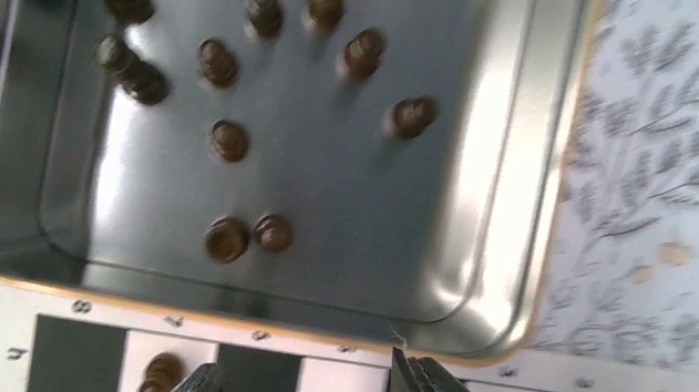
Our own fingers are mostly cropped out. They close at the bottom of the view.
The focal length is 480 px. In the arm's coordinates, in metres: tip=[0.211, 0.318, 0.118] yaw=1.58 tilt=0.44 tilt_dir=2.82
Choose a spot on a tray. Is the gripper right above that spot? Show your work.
Tray: pixel (100, 186)
Where the gripper would land: (297, 318)
Offset right in the image ≈ -0.075 m
Offset up in the image ≈ 0.046 m
Image right, in the arm's axes = (cos(yaw), sin(yaw)) = (cos(1.58), sin(1.58)) = (-0.009, 1.000)
Image up, in the arm's axes = (-sin(yaw), cos(yaw)) = (-1.000, -0.009)
Move = offset right · image right + offset up · image up = -0.075 · (-0.009, 1.000) + 0.046 · (-1.000, -0.009) = (-0.045, -0.075) m
Goal = tip + move = (0.211, 0.318) + (-0.045, -0.075) = (0.166, 0.243) m
Length of the move = √((-0.045)² + (-0.075)²) = 0.087 m
Lined up (within 0.02 m)? 0.087 ≥ 0.02, so no
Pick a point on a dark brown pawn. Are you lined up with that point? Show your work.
Dark brown pawn: pixel (217, 58)
Where the gripper would land: (297, 318)
Offset right in the image ≈ -0.024 m
Offset up in the image ≈ 0.089 m
Image right, in the arm's axes = (cos(yaw), sin(yaw)) = (cos(1.58), sin(1.58)) = (-0.009, 1.000)
Image up, in the arm's axes = (-sin(yaw), cos(yaw)) = (-1.000, -0.009)
Move = offset right · image right + offset up · image up = -0.024 · (-0.009, 1.000) + 0.089 · (-1.000, -0.009) = (-0.089, -0.025) m
Goal = tip + move = (0.211, 0.318) + (-0.089, -0.025) = (0.122, 0.293) m
Length of the move = √((-0.089)² + (-0.025)²) = 0.092 m
Lined up (within 0.02 m)? 0.092 ≥ 0.02, so no
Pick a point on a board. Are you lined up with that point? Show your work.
Board: pixel (70, 349)
Where the gripper would land: (297, 318)
Offset right in the image ≈ -0.089 m
Offset up in the image ≈ -0.021 m
Image right, in the arm's axes = (cos(yaw), sin(yaw)) = (cos(1.58), sin(1.58)) = (-0.009, 1.000)
Image up, in the arm's axes = (-sin(yaw), cos(yaw)) = (-1.000, -0.009)
Move = offset right · image right + offset up · image up = -0.089 · (-0.009, 1.000) + (-0.021) · (-1.000, -0.009) = (0.022, -0.089) m
Goal = tip + move = (0.211, 0.318) + (0.022, -0.089) = (0.233, 0.229) m
Length of the move = √(0.022² + (-0.089)²) = 0.092 m
Lined up (within 0.02 m)? 0.092 ≥ 0.02, so no
